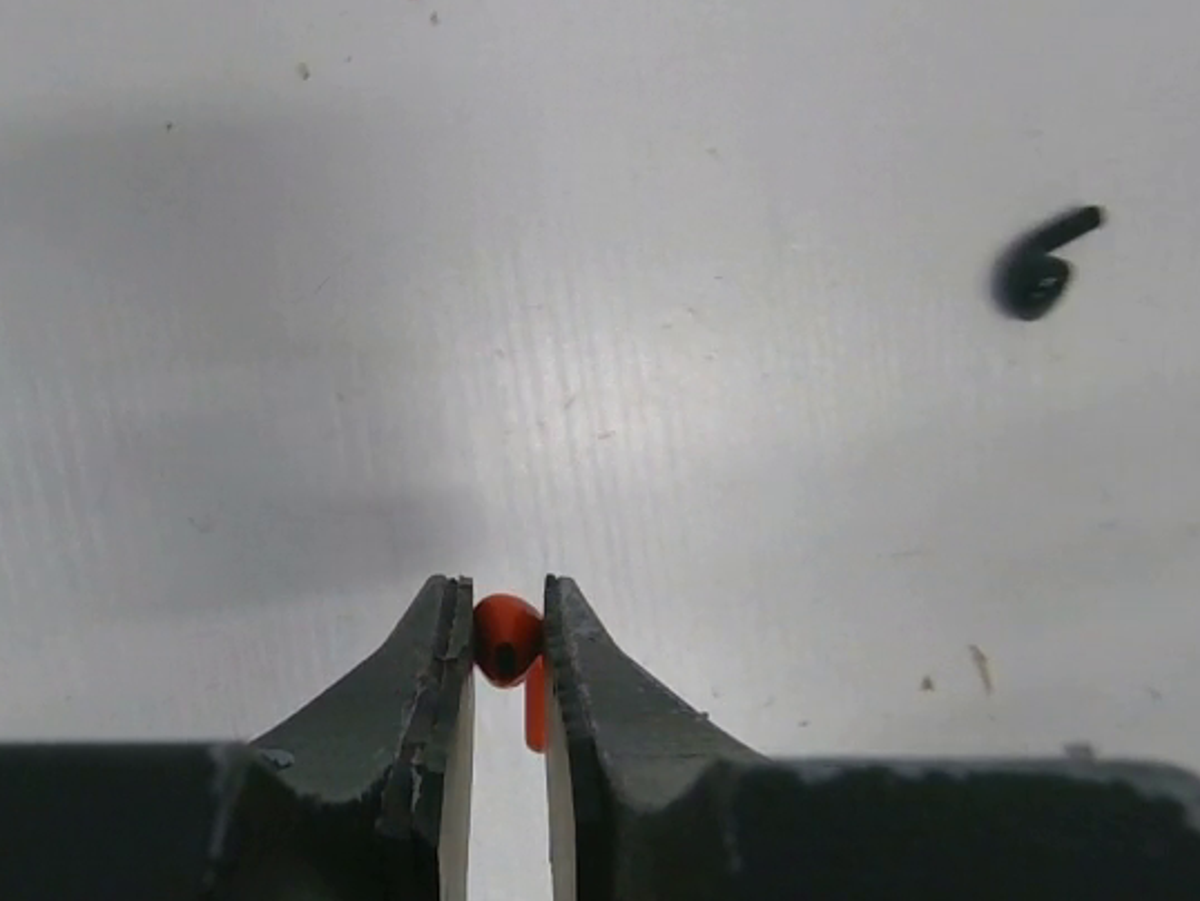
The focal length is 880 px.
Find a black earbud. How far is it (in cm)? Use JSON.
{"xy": [1031, 279], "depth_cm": 20.7}
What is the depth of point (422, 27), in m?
0.18
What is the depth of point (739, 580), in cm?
21.4
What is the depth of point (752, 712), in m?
0.22
